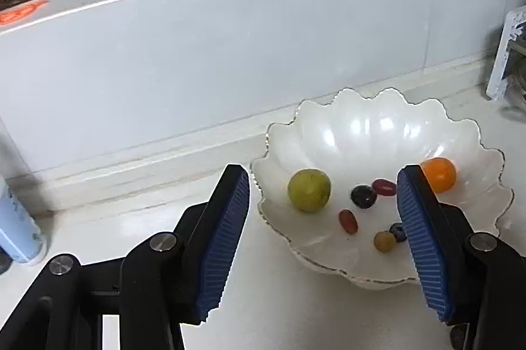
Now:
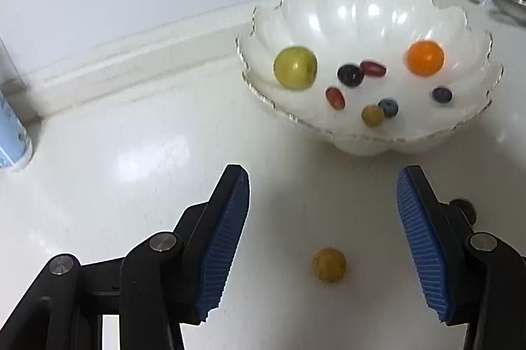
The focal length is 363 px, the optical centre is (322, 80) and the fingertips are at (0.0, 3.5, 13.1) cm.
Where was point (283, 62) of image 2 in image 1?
[298, 186]
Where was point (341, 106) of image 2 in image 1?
[353, 231]
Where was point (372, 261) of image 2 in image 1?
out of view
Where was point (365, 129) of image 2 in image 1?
[377, 256]
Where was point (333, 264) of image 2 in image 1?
out of view
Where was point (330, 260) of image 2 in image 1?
out of view
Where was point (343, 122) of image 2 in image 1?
[355, 249]
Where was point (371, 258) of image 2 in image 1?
out of view
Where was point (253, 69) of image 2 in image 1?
[267, 196]
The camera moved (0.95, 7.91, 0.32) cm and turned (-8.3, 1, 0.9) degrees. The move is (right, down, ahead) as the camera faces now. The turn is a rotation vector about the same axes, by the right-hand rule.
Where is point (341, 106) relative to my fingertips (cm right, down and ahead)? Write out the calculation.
In image 1: (353, 231)
Lens distortion: too large to triangulate
Depth ≈ 38.4 cm
Right of the camera = (x - centre x) × depth / focal length = (341 - 322) × 38.4 / 363 = 2.0 cm
Down from the camera = (y - centre y) × depth / focal length = (106 - 80) × 38.4 / 363 = 2.8 cm
From the fingertips = (right, down, depth) - fingertips = (2.0, 2.8, 38.4) - (0.0, 3.5, 13.1) = (2.0, -0.7, 25.3) cm
Would closing now pinch that exact spot? no
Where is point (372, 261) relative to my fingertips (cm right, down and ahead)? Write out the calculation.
In image 1: out of view, so can't triangulate
Depth ≈ 26.7 cm
Right of the camera ≈ 4.1 cm
Down from the camera ≈ 14.7 cm
From the fingertips = (right, down, depth) - fingertips = (4.1, 14.7, 26.7) - (0.0, 3.5, 13.1) = (4.1, 11.2, 13.6) cm
Would closing now pinch that exact spot? no
